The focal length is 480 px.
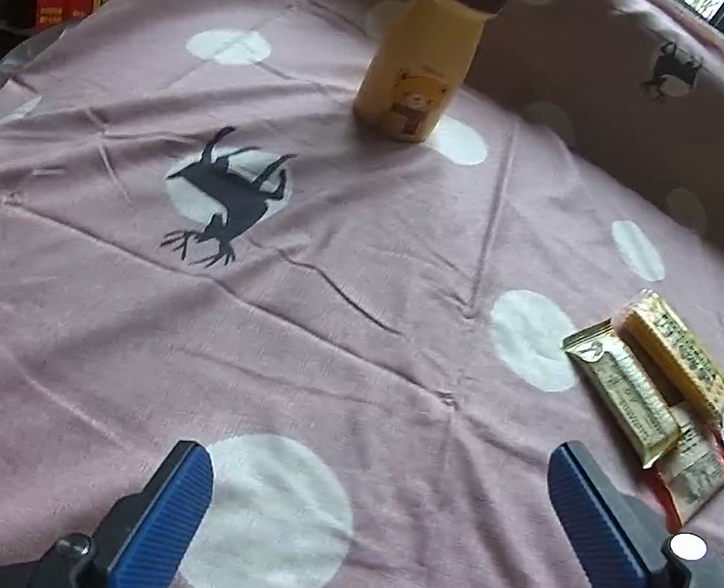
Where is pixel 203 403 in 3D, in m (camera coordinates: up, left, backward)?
(-0.042, 0.062, -0.177)

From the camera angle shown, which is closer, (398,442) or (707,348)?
(398,442)

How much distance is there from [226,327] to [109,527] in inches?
5.14

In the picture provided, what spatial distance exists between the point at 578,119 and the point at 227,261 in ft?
1.420

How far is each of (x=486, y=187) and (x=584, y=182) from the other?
133 millimetres

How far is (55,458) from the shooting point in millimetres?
141

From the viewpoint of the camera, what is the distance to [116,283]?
0.193 m

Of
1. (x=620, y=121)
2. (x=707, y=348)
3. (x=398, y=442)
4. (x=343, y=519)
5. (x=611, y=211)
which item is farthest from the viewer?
(x=620, y=121)

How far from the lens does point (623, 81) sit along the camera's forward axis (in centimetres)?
44.4

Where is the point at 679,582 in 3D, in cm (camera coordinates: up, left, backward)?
(-4.8, -5.3, -5.7)

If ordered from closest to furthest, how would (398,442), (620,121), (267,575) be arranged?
(267,575), (398,442), (620,121)

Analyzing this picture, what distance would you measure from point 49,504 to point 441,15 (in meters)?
0.331

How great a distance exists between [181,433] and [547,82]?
491 millimetres

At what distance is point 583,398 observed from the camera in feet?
0.815

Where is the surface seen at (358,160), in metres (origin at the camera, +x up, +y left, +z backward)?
(0.087, 0.003, -0.306)

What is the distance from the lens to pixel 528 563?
176 mm

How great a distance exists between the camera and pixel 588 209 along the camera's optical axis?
37.5 centimetres

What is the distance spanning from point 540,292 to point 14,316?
0.942 ft

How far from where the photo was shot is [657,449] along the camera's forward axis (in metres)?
0.222

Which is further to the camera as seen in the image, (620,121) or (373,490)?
(620,121)

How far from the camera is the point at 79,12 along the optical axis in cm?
59.5

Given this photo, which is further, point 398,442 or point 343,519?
point 398,442

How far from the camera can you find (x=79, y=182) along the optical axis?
216 mm
